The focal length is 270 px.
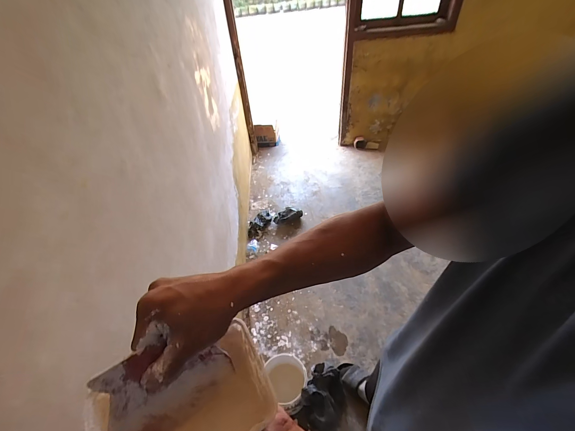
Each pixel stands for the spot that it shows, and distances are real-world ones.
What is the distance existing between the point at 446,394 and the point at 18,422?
1.423 feet

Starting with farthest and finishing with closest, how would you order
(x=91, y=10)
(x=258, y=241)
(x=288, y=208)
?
1. (x=288, y=208)
2. (x=258, y=241)
3. (x=91, y=10)

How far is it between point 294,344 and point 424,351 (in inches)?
43.01

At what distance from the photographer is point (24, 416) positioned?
0.285m

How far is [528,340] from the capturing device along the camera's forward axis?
0.197m

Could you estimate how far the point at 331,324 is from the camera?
1.346m

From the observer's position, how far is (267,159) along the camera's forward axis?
241.8cm

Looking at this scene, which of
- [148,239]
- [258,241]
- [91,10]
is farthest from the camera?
[258,241]

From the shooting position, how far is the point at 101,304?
40.7 centimetres

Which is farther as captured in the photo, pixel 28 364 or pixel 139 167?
pixel 139 167

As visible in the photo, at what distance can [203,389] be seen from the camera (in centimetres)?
30.5

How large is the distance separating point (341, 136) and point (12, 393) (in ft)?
8.038

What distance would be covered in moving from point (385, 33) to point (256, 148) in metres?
1.291

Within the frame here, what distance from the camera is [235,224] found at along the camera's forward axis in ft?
4.729

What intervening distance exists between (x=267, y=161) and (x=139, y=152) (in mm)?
1862

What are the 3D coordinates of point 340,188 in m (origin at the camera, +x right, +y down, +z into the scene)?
(0.402, -0.206, 2.097)

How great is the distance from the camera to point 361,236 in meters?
0.350

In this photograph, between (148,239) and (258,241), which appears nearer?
(148,239)

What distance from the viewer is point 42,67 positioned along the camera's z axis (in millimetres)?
345

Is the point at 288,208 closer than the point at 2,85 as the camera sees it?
No

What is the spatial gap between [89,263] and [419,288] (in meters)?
1.463

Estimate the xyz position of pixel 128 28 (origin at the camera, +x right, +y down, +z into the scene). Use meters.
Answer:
(-0.316, -0.373, 0.546)

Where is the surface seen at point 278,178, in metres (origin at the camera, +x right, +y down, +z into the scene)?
(-0.068, -0.300, 2.202)
